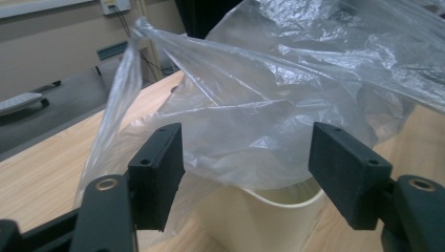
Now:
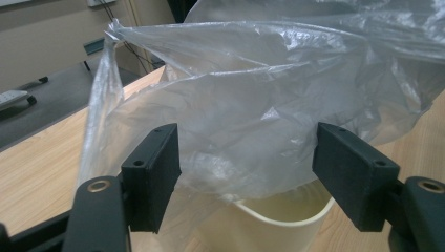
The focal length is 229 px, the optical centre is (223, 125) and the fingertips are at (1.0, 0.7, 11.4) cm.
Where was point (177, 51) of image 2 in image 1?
[191, 62]
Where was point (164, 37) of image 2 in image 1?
[182, 47]
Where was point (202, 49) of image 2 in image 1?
[211, 66]
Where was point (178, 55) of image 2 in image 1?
[192, 65]
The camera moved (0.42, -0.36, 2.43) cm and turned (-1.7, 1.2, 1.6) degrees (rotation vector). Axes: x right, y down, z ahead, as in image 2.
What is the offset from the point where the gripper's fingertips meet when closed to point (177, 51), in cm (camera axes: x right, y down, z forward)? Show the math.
Same point in image 1: (191, 62)
Lens distortion: small
With the camera's turn undone = (191, 62) rotated by (1.7, -1.2, -1.6) degrees = (184, 55)
Parallax in x = 184 - 177 = 7 px, too small to triangulate
Depth by eye ~ 11.4 cm
Right of the camera = (x - centre x) * depth / focal length = (177 - 223) * 11.4 / 229 = -2.3 cm
Down from the camera = (y - centre y) * depth / focal length = (51 - 125) * 11.4 / 229 = -3.7 cm
From the fingertips = (right, down, depth) - fingertips = (-2.3, -3.7, 11.4) - (1.0, 0.7, 11.4) = (-3.3, -4.4, 0.0) cm
Between the fingers? no
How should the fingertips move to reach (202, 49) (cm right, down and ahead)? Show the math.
Same point in image 1: (211, 66)
Lens distortion: too large to triangulate
Depth by eye ~ 11.2 cm
Right of the camera = (x - centre x) * depth / focal length = (202 - 223) * 11.2 / 229 = -1.0 cm
Down from the camera = (y - centre y) * depth / focal length = (49 - 125) * 11.2 / 229 = -3.7 cm
From the fingertips = (right, down, depth) - fingertips = (-1.0, -3.7, 11.2) - (1.0, 0.7, 11.4) = (-2.0, -4.4, -0.2) cm
Between the fingers? no
